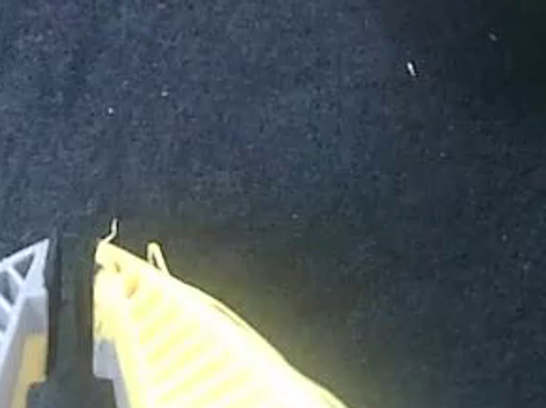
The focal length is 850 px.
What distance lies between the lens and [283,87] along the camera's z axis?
0.14m

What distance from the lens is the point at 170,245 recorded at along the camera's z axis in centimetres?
13.8

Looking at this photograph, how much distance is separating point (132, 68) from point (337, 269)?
47 millimetres

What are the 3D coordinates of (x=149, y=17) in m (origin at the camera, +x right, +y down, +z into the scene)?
(-0.020, -0.031, 0.138)

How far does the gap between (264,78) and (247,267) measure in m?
0.03

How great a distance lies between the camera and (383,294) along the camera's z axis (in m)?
0.14

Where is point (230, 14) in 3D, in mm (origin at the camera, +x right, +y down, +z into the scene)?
(-7, -31, 140)

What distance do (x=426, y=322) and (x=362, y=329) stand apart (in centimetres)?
1.0

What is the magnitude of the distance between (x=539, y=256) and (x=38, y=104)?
0.275ft

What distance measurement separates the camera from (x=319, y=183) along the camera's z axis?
14.1cm

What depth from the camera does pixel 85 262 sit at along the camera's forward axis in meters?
0.14

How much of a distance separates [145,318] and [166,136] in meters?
0.04

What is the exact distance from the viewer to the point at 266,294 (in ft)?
0.46

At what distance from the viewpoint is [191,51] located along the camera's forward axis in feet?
0.46

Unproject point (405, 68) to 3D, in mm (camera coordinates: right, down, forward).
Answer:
(21, -22, 142)

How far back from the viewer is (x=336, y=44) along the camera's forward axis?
0.463ft

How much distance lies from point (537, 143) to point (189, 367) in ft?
0.24

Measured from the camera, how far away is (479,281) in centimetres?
14.3
